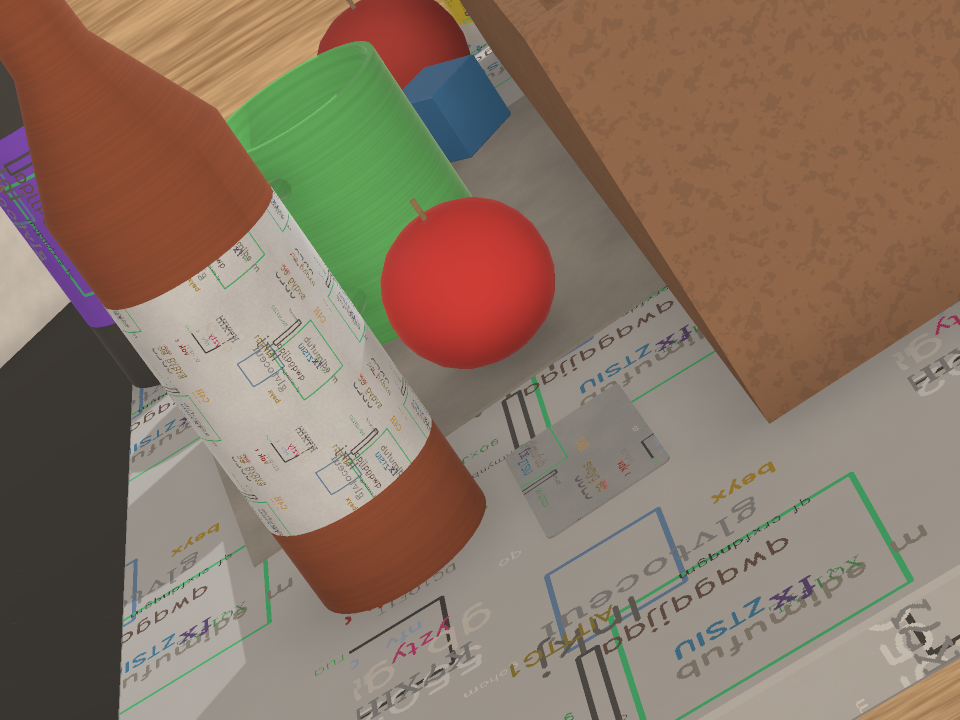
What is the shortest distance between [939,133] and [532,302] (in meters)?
0.234

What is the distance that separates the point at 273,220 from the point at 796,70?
7.82 inches

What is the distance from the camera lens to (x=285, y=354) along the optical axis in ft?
3.270

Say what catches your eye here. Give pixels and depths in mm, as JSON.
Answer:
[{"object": "card", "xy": [585, 460], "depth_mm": 1041}]

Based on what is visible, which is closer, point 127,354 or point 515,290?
point 515,290

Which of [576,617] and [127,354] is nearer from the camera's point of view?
[576,617]

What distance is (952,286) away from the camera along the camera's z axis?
0.977 m

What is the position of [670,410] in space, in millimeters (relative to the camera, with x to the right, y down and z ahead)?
(72, 19, 1038)

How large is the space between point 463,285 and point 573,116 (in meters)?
0.199

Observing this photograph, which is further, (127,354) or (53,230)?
(127,354)

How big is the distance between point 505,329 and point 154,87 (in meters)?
0.216

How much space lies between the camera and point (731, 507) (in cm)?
94.8

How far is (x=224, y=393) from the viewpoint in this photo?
1000 millimetres

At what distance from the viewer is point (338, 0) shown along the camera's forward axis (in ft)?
6.024

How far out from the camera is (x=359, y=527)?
3.356 feet

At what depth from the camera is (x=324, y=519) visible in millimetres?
1022

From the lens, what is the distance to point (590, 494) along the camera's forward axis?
1015mm

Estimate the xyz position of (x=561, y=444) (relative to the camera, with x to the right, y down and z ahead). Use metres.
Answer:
(0.032, 0.033, 1.065)
